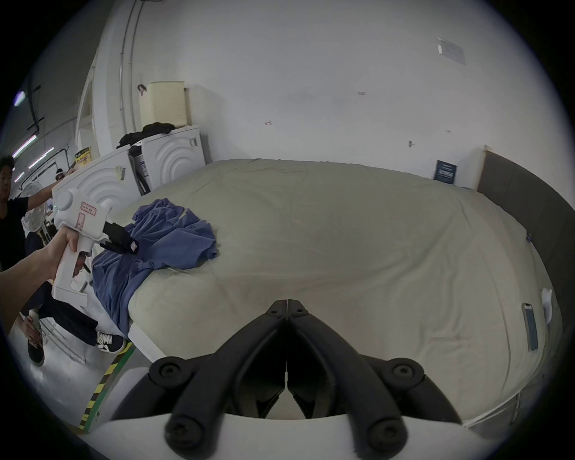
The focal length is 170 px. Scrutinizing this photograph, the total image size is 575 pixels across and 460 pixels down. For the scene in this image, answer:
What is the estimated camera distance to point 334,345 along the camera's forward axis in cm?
6.1

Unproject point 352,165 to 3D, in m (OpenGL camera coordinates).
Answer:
(0.378, 0.375, -0.895)

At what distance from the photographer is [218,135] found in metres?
1.243

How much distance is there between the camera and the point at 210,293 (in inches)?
10.21

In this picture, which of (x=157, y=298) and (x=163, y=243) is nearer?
(x=157, y=298)

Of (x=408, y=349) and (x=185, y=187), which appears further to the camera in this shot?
(x=185, y=187)

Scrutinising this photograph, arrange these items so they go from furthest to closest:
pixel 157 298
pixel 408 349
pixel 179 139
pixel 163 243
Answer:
pixel 179 139 > pixel 163 243 > pixel 157 298 > pixel 408 349

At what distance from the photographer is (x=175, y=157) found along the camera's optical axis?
0.997 meters

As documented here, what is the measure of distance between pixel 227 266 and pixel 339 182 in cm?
53.8

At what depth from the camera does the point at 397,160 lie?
89.0 cm

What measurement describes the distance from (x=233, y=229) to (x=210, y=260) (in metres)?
0.106

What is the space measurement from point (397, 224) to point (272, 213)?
342 millimetres

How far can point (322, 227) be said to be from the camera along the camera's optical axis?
0.395m

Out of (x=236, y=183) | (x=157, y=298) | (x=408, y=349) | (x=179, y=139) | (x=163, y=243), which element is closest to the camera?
(x=408, y=349)

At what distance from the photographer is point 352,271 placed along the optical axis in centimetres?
28.2

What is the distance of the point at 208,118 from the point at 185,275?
1.469m

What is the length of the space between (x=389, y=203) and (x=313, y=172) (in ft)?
1.313

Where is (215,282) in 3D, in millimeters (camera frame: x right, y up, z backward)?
(-129, -94, -279)

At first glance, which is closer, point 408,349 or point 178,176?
point 408,349

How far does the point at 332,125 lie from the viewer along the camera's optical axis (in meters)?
0.931

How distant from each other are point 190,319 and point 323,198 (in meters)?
0.475

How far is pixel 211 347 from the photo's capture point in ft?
0.598

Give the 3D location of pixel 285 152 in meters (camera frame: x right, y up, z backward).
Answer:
(-0.016, 0.561, -1.149)
